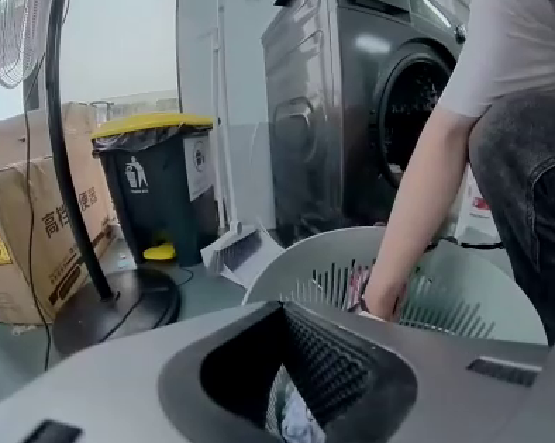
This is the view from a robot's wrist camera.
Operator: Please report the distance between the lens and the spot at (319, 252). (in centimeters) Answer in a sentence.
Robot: The spot at (319, 252) is at a depth of 33.6 centimeters.
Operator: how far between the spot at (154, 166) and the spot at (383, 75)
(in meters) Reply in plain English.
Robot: Straight-line distance, the spot at (154, 166) to the spot at (383, 75): 0.673 meters.
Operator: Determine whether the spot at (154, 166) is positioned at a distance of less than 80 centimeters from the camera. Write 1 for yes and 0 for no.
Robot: 1
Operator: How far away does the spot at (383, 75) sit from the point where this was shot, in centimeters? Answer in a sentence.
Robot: The spot at (383, 75) appears at a camera distance of 35.3 centimeters.
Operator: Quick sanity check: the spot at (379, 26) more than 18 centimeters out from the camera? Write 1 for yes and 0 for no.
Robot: 1
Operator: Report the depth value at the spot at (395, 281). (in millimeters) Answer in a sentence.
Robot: The z-distance from the camera to the spot at (395, 281) is 276 millimeters.
